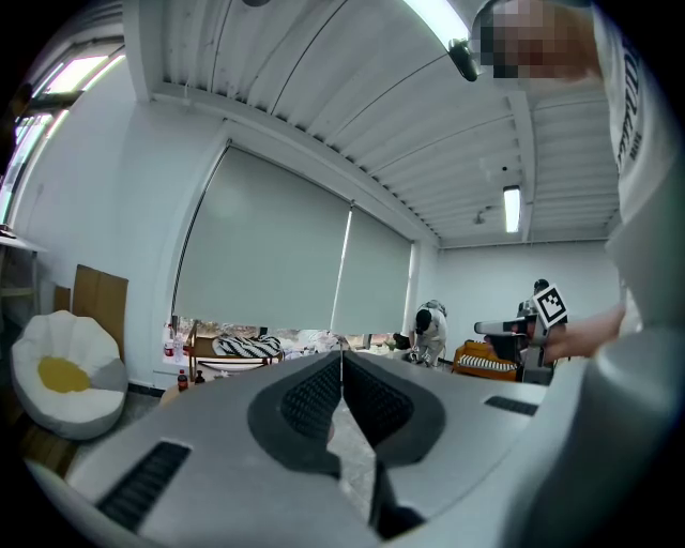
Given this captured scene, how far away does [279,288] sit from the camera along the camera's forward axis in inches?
65.11

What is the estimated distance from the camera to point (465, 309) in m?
3.028

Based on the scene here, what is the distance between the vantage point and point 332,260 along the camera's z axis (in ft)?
6.731

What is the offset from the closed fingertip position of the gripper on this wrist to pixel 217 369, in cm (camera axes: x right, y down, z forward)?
(-100.9, 73.5, 89.6)

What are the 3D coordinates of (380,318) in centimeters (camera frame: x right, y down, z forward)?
(64.8, 75.9, 259.1)

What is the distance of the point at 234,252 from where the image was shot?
4.542 ft

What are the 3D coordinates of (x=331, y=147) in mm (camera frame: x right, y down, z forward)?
(-122, -1523, 1670)

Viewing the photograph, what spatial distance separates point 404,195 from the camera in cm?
234.1

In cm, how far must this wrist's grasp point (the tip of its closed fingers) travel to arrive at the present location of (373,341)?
276.8

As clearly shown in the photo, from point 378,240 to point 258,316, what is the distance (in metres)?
2.044

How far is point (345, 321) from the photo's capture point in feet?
7.080

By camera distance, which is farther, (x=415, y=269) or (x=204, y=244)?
(x=415, y=269)

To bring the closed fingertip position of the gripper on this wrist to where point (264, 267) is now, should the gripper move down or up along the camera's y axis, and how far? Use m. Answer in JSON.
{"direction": "up", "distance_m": 0.112}

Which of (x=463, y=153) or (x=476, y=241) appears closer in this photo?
(x=463, y=153)

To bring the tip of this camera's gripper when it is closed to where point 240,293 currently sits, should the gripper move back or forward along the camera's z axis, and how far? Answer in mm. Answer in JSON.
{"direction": "forward", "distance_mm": 1303}

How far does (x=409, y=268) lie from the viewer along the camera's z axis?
3161 mm

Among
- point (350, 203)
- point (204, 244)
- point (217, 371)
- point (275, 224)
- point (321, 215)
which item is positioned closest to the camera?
point (217, 371)

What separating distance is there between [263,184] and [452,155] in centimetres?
214.0

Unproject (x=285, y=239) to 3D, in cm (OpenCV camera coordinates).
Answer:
(-61.2, -36.7, 169.2)

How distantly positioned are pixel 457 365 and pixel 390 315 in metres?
1.575

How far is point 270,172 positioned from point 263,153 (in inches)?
9.37

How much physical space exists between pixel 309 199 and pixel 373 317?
76.26 inches

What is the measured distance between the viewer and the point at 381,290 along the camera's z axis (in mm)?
2613

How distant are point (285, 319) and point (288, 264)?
599 mm

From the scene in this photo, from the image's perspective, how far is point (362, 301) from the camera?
234.9cm

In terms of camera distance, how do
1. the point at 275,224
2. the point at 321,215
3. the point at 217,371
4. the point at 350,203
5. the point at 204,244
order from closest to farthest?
the point at 217,371 → the point at 204,244 → the point at 275,224 → the point at 321,215 → the point at 350,203

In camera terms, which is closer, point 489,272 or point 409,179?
point 409,179
